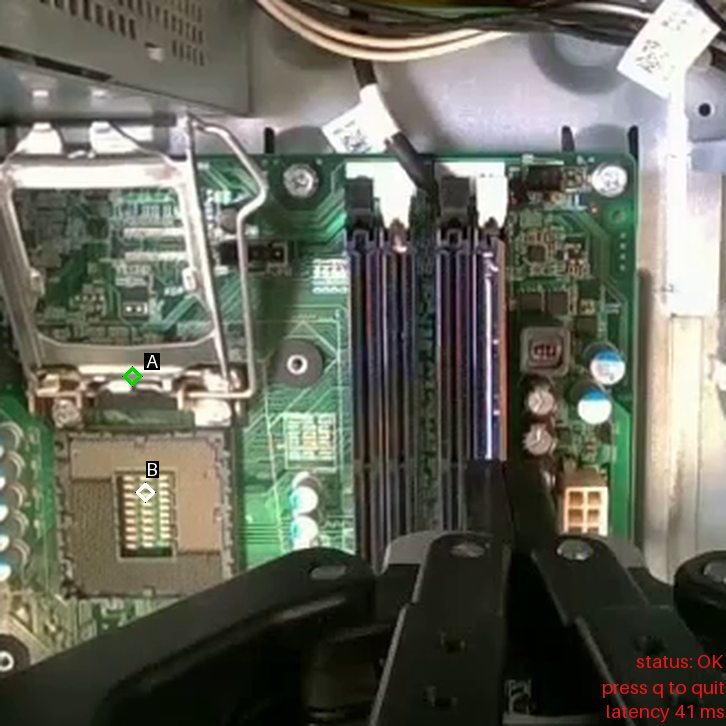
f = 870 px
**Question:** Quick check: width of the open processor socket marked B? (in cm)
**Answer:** 4.1 cm

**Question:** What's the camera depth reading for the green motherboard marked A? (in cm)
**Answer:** 20.0 cm

